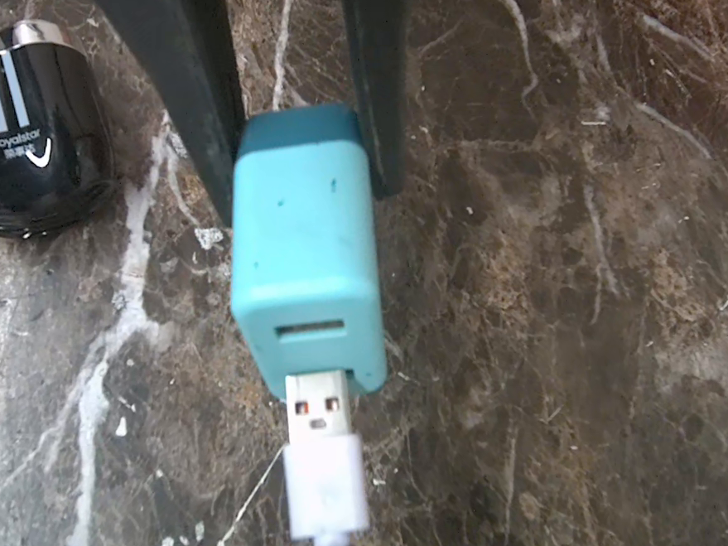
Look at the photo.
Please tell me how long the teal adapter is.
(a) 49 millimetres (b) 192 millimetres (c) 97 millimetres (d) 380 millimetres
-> (a)
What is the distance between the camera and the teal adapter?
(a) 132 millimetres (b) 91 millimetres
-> (b)
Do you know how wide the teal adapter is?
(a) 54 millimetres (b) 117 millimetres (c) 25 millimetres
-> (c)
